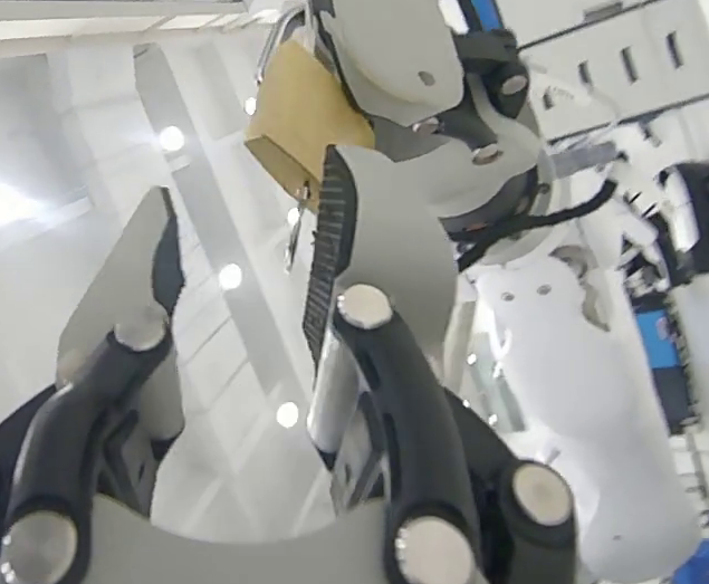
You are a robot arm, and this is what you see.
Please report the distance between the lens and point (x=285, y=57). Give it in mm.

178 mm.

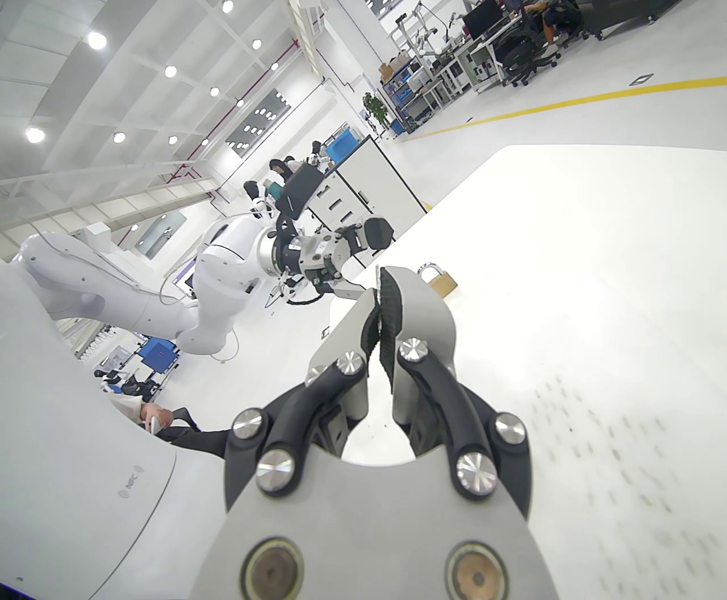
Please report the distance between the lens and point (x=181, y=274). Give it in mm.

6120 mm.

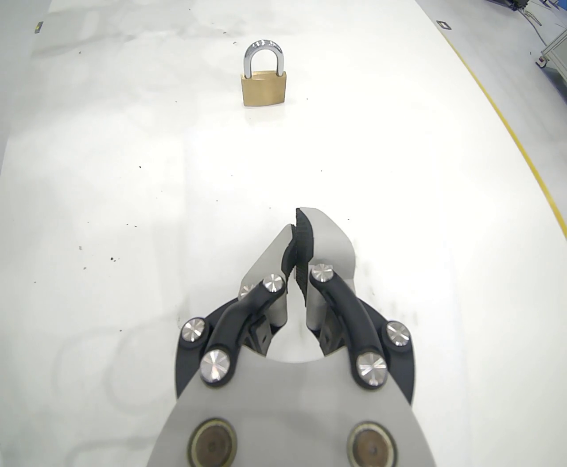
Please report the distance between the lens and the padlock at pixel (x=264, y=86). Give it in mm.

208 mm.

